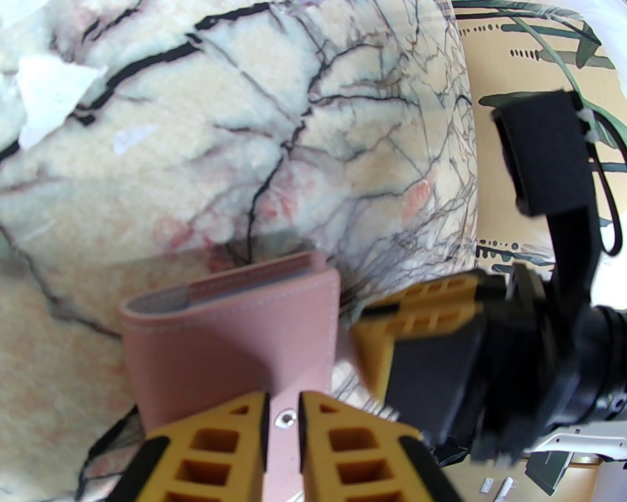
Question: The dusty-pink leather-like folding card holder at 216,338 is on the left or the right of the end effector? Reply in plain English.
Answer: In the photo, the dusty-pink leather-like folding card holder at 216,338 is found to the left of the gripper.

Question: Checking: how far is the dusty-pink leather-like folding card holder at 216,338 from my camera right now? Reply in plain English.
Answer: From the look of it, the dusty-pink leather-like folding card holder at 216,338 is 75 millimetres from the camera.

Question: In the hand cam, gripper up or down to aim squarely at the dusty-pink leather-like folding card holder at 216,338? Reply in plain English.
Answer: In the wrist camera image, pointing straight at the dusty-pink leather-like folding card holder at 216,338 requires the gripper to move up.

